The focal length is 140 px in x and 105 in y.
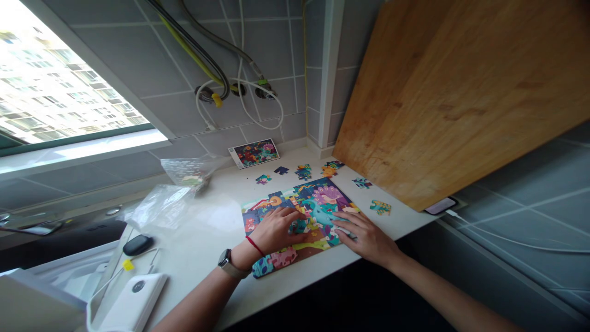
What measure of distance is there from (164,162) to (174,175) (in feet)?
0.196

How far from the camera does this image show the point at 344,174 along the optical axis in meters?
0.517

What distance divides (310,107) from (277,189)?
412 millimetres

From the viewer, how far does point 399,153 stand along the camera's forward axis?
1.176ft

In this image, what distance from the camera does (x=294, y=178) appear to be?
52.7cm

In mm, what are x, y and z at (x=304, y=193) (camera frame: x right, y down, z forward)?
(43, 137, 465)

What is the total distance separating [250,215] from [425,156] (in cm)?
47.8

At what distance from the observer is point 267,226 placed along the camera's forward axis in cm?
30.7

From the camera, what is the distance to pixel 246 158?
58.9 cm

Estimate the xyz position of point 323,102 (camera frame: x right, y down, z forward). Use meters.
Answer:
(0.099, -0.233, 0.429)

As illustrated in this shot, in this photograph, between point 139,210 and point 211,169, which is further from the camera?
point 211,169

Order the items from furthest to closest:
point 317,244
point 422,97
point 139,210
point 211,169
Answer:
point 211,169 → point 139,210 → point 317,244 → point 422,97

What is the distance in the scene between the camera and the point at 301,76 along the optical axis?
46.0 centimetres

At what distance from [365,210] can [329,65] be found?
50.1 cm

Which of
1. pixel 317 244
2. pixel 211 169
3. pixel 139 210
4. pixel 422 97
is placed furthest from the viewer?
pixel 211 169

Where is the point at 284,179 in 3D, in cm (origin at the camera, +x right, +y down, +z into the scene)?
(-2.2, 8.7, 53.0)

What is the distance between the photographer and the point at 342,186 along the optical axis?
1.544 ft

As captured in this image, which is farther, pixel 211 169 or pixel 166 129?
pixel 211 169

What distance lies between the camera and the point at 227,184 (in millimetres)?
536

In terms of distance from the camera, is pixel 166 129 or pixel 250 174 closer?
pixel 166 129

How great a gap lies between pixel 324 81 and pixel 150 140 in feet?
1.861

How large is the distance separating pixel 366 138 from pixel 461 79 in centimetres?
22.3

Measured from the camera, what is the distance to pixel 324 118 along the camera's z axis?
1.548 feet
